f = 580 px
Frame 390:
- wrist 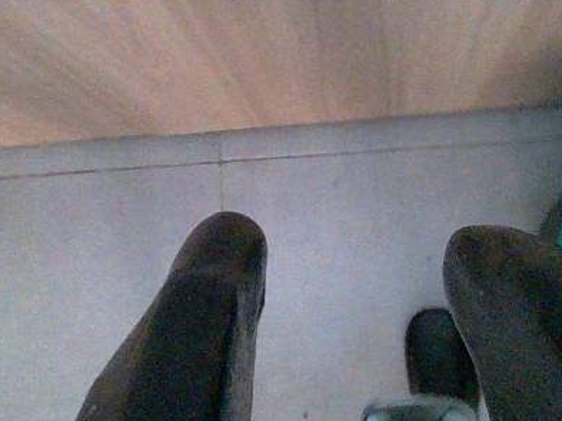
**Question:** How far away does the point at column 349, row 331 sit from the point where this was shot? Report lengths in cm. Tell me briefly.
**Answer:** Somewhere near 62.3 cm.

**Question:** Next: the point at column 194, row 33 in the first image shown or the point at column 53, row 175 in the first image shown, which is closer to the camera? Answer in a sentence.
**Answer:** The point at column 194, row 33 in the first image shown is closer.

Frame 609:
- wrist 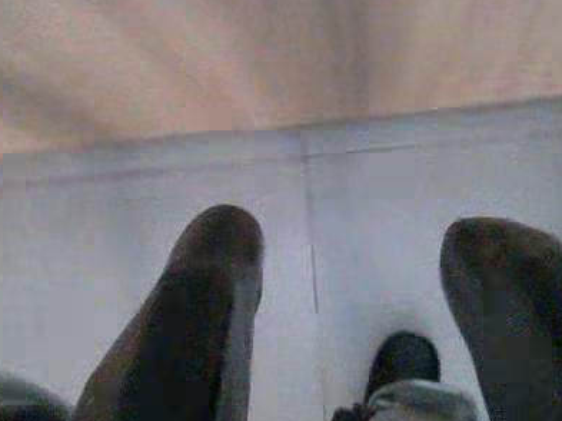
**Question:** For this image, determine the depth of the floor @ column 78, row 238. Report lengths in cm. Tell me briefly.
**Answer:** Somewhere near 64.7 cm.

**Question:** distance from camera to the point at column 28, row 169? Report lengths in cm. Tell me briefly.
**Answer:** Around 66.2 cm.

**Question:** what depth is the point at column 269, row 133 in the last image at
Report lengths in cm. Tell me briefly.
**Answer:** 62.5 cm.

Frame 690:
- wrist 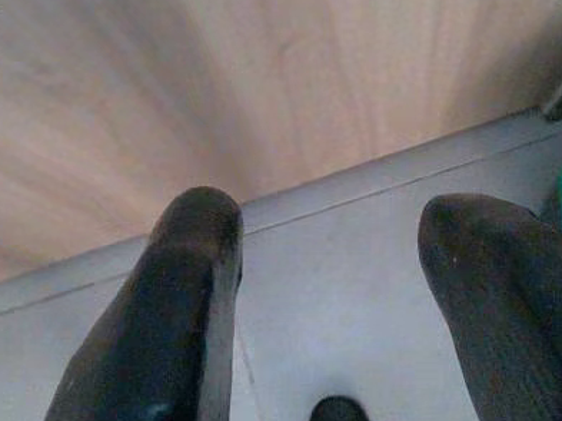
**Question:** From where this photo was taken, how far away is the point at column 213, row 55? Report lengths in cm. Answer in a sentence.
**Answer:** That's 32.5 cm.

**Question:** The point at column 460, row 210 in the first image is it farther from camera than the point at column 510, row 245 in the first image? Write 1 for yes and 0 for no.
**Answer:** 1

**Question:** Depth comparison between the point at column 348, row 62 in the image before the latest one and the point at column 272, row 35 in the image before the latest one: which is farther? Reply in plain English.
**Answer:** Probably the point at column 348, row 62 in the image before the latest one.

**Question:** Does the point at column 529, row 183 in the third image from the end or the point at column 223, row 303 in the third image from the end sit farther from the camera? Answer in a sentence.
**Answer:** The point at column 529, row 183 in the third image from the end is deeper.

